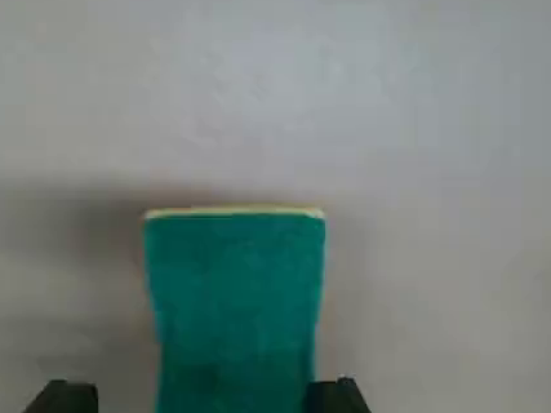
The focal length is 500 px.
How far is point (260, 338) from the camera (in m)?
0.19
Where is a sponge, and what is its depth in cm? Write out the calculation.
Position in the image: (234, 272)
Endpoints: (158, 336), (314, 336)
Size in pixels = 314 - 158 = 156 px
Actual size ~ 6.0 cm
Depth = focal length * actual size / size in pixels = 500 * 6.0 / 156 = 19.2 cm
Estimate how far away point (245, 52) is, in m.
0.20
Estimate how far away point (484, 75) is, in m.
0.20
